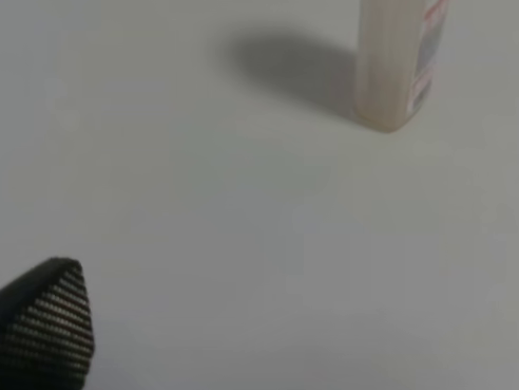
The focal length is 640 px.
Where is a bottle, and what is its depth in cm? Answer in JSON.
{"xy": [406, 13], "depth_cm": 31.7}
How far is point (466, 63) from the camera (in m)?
0.43
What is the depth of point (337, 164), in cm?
37.8
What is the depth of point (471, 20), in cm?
45.5
